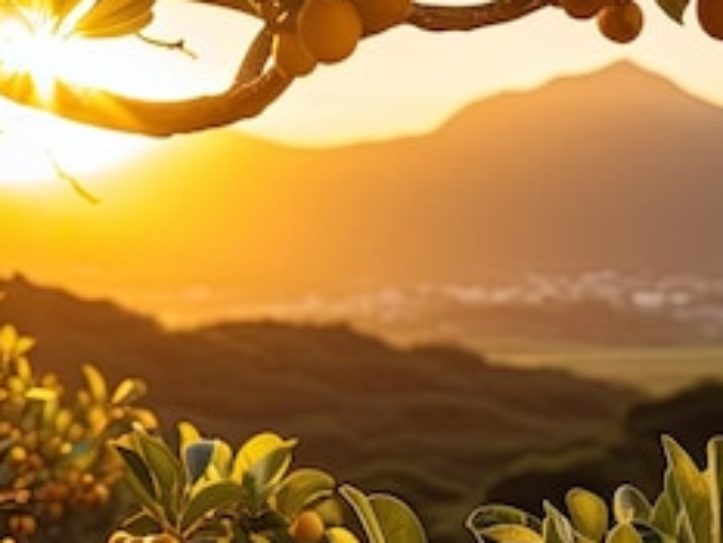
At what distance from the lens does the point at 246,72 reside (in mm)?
1504

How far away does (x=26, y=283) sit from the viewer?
2152cm

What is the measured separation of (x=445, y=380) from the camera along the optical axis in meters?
30.2

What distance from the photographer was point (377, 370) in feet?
95.4

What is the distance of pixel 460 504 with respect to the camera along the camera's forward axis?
1754 centimetres

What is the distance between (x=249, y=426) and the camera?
24247 millimetres

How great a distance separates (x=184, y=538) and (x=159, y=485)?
0.35 ft

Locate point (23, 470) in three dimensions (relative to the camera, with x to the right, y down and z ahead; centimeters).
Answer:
(-98, 58, 398)

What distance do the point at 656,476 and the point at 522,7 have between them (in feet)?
50.2

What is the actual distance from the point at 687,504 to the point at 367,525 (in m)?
0.41

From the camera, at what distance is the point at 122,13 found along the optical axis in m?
1.48

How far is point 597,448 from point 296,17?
16271 millimetres

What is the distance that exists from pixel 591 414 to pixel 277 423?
12.0m

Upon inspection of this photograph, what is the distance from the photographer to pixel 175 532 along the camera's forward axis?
235 centimetres

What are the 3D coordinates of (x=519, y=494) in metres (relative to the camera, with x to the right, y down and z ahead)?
(1.83, 2.63, 16.83)

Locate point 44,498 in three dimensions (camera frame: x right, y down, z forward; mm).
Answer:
(-908, 653, 3957)

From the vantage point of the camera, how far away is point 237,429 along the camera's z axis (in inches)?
954

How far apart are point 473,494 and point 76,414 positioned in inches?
590
